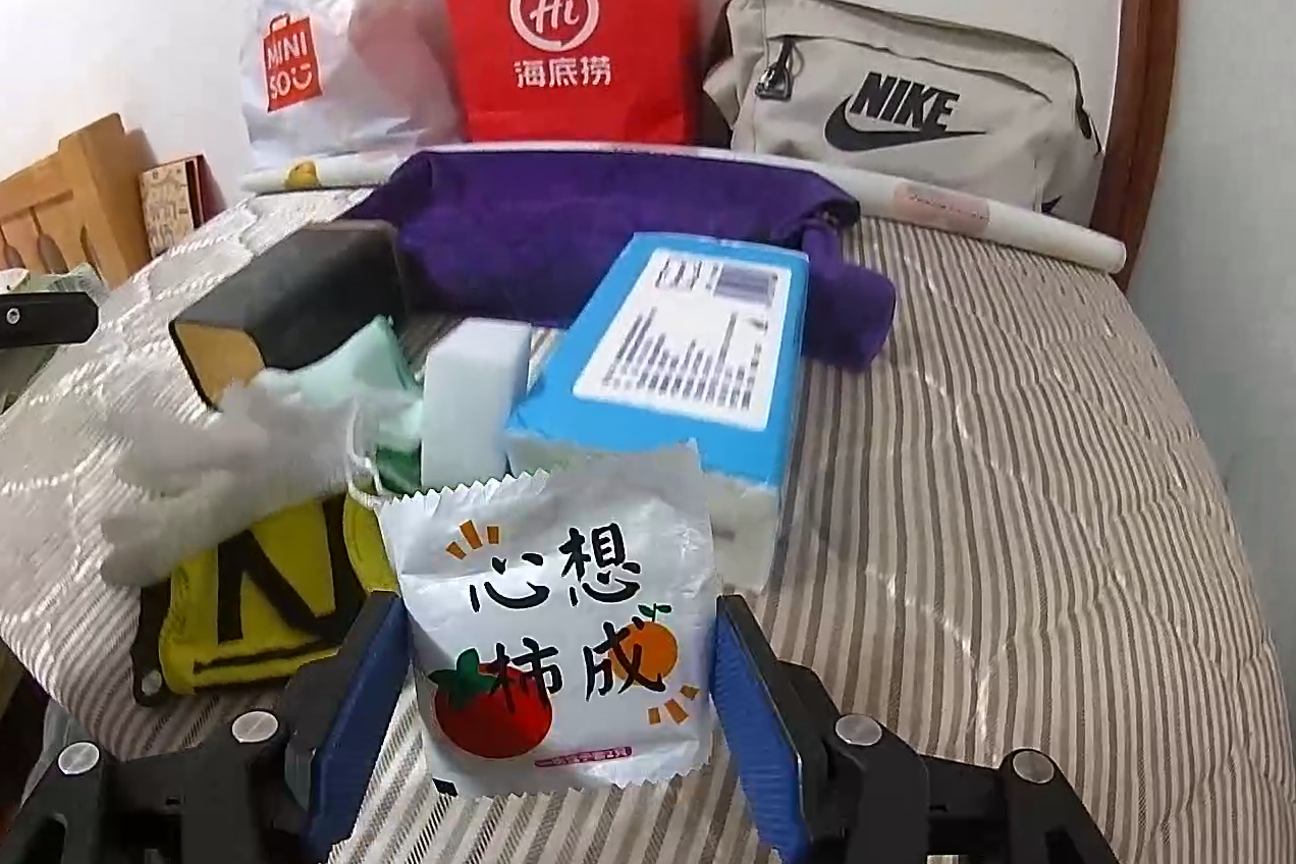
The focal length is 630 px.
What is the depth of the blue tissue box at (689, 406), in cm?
20.7
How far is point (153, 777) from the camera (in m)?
0.063
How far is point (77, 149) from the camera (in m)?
0.730
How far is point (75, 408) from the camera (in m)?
0.349
